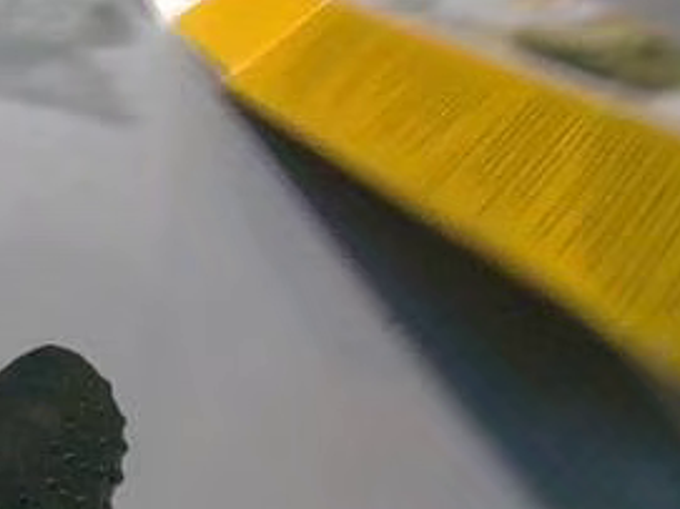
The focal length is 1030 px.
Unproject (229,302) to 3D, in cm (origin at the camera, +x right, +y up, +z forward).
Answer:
(-2.0, -0.9, 18.5)

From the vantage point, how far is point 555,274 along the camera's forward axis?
174 mm

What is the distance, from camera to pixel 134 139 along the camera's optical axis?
0.205 meters

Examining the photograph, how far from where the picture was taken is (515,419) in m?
0.199

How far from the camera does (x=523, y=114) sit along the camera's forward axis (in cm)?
19.8

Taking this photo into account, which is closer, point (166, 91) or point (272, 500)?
point (272, 500)

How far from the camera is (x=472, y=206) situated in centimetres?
18.9

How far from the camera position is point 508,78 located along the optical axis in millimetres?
205

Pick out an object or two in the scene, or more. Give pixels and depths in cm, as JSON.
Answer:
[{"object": "yellow box", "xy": [621, 206], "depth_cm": 17.8}]

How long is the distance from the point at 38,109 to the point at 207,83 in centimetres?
4.8

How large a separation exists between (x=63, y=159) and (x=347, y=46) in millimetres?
71

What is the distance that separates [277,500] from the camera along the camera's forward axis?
0.154 meters

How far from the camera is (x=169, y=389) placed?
16.0 centimetres

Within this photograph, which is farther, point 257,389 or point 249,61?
point 249,61

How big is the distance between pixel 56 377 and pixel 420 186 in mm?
113

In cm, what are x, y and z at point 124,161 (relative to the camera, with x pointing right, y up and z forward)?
(-4.2, 1.8, 19.8)

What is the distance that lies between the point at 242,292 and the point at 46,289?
0.127 feet
